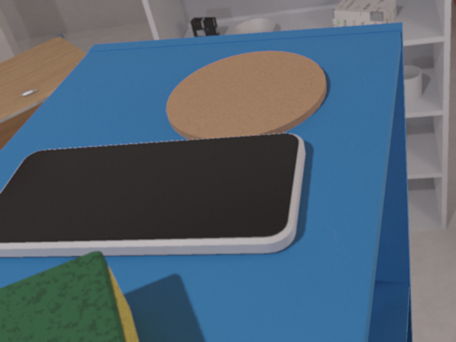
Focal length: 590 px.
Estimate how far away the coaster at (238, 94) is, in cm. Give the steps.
Actual size ≈ 8.8 cm
Edge pixels: (168, 99), (326, 88)
Apparent size = √((326 − 168)² + (99 − 88)²) = 158 px
Depth = focal length × actual size ÷ apparent size = 590 × 8.8 ÷ 158 = 32.9 cm
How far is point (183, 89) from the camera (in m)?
0.337
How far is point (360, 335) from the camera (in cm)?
19.1
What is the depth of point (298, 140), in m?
0.268
